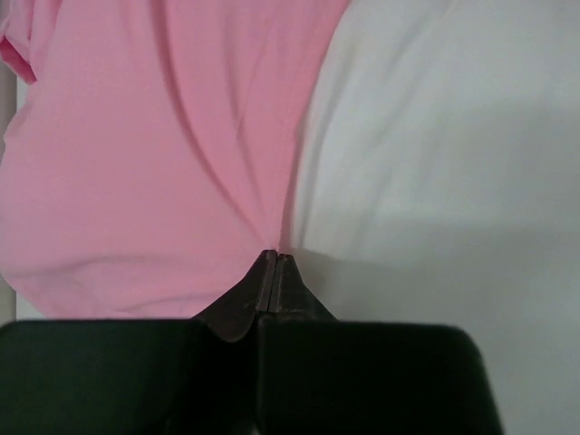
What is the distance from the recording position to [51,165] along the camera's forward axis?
0.25m

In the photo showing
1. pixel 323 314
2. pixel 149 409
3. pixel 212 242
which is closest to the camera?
pixel 149 409

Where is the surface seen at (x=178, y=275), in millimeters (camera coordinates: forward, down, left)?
(210, 32, 66)

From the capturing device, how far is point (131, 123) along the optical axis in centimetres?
22.2

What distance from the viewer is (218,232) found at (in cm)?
19.5

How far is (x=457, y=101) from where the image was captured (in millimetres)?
133

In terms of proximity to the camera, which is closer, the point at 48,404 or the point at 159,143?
the point at 48,404

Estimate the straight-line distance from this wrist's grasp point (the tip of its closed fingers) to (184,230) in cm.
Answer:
7.9

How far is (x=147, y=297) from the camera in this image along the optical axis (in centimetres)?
22.4

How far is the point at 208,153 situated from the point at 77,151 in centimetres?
11.0

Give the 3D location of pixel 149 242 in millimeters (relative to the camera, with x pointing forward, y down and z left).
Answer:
(216, 13, 85)

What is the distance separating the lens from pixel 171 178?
20.9 cm

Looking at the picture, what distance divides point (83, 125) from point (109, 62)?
0.04 meters

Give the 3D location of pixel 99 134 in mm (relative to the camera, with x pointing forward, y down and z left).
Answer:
(234, -57, 126)

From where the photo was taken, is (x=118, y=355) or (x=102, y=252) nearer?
(x=118, y=355)

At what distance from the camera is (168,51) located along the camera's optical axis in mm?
212

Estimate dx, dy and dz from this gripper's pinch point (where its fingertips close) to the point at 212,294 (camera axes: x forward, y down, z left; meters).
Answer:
(0.049, 0.025, 0.037)

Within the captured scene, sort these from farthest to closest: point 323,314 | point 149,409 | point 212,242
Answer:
1. point 212,242
2. point 323,314
3. point 149,409

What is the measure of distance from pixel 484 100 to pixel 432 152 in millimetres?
26

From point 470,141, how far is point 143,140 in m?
0.18

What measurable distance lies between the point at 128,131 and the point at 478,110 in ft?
0.64

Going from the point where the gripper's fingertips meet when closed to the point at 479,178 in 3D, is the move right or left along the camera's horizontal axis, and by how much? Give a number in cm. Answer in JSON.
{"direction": "right", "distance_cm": 7.7}

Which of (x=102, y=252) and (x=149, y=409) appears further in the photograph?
(x=102, y=252)

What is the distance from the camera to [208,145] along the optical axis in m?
0.20

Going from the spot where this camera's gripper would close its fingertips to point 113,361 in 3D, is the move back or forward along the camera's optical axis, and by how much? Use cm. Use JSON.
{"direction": "back", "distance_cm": 11.8}

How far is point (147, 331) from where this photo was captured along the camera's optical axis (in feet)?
0.11

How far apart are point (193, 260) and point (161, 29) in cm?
14.0
